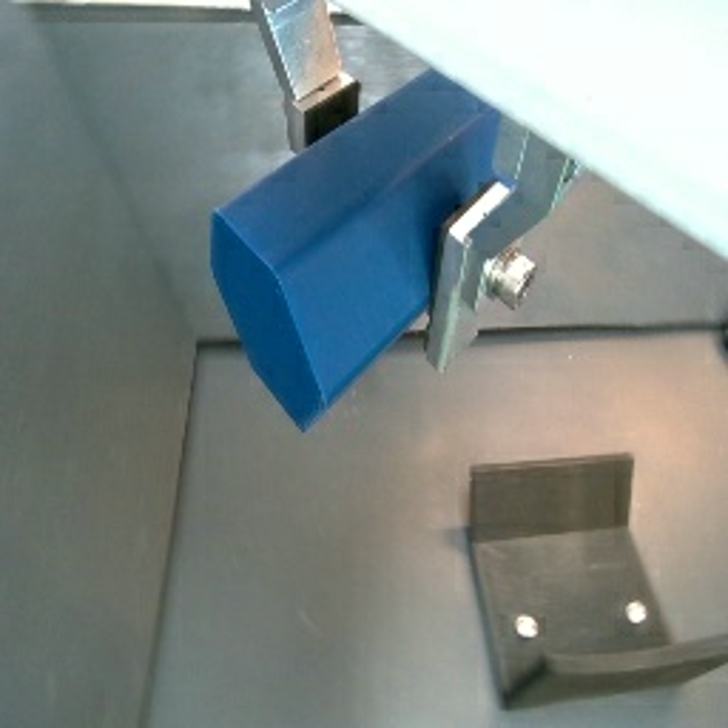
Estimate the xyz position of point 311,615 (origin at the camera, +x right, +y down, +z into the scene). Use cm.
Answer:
(-2.8, 11.9, 28.4)

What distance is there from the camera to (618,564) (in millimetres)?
306

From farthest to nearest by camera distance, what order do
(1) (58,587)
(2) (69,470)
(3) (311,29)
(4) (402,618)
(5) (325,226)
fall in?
(4) (402,618) → (2) (69,470) → (1) (58,587) → (3) (311,29) → (5) (325,226)

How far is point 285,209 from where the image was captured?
0.117m

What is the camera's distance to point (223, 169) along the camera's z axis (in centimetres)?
36.8

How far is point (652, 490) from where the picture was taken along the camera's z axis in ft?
1.133

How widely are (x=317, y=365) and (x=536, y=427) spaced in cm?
30.1

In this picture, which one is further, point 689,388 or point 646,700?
point 689,388

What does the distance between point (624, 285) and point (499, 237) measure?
37.5 centimetres

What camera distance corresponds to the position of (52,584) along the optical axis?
229mm

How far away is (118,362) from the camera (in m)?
0.304

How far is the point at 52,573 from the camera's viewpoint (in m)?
0.230

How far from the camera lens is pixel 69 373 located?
27.2 centimetres

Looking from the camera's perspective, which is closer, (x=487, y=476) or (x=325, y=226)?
(x=325, y=226)

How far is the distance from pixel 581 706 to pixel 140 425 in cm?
31.3

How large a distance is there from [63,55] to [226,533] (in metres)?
0.307

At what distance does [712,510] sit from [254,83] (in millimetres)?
443

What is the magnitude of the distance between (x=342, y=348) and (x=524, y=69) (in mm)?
67

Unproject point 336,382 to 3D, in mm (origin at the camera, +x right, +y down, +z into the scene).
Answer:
(-5, 3, 118)

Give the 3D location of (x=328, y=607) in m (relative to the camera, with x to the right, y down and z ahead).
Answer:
(-0.017, 0.116, 0.287)

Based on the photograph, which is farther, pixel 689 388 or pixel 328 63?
pixel 689 388

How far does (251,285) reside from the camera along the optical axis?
0.116 meters

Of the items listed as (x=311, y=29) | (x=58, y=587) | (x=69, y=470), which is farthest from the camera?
(x=69, y=470)
